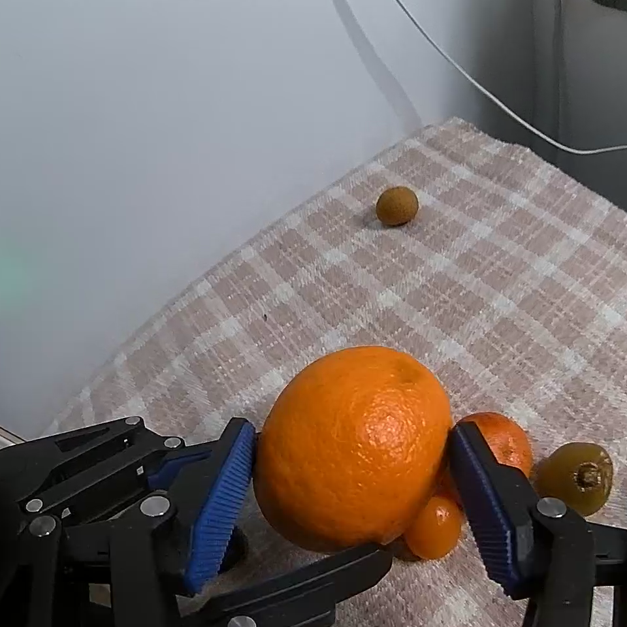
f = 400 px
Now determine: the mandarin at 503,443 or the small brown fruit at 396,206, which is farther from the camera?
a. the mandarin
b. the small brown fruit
b
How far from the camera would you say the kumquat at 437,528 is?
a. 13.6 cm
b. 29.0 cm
a
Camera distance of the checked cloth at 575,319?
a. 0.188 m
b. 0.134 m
a
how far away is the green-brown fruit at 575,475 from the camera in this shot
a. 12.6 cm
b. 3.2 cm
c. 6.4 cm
a
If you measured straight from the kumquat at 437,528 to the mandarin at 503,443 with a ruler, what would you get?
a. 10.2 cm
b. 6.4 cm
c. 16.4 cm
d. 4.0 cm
d
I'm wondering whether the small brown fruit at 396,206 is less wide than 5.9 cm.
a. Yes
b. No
a
